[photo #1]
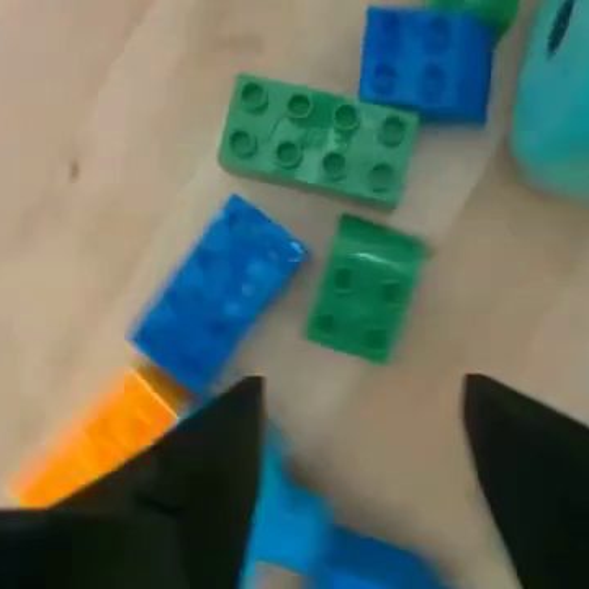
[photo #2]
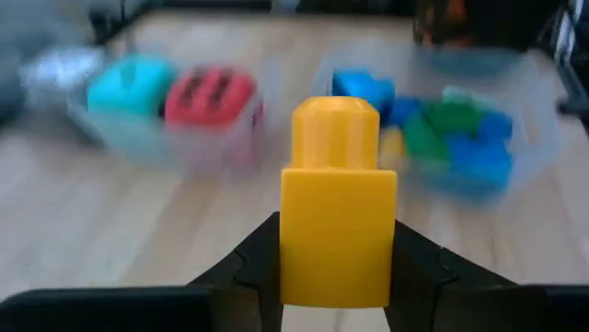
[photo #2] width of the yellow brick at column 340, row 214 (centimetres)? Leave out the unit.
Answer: 3.2
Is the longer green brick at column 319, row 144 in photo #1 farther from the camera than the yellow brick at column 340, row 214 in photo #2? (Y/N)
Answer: Y
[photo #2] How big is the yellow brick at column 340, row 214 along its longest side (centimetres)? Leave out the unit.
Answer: 5.9
